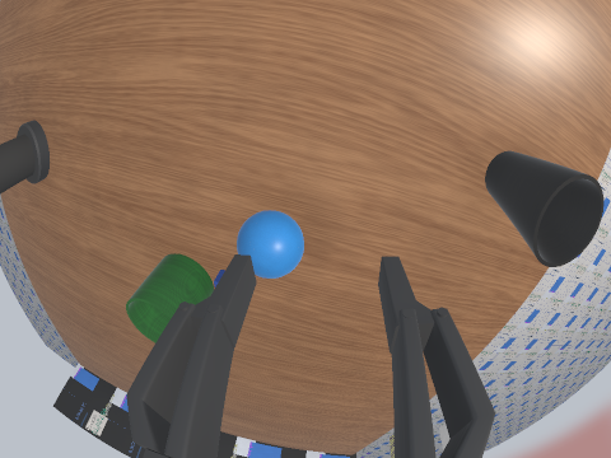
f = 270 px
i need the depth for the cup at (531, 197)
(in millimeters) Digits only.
123
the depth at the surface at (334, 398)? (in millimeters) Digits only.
406
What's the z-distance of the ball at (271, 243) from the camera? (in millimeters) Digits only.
196
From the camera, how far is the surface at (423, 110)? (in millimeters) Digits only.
180
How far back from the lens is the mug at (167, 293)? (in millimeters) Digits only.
234
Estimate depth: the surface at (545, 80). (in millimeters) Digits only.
140
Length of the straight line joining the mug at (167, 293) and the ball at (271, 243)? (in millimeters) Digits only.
127
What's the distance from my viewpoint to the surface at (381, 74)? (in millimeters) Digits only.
172
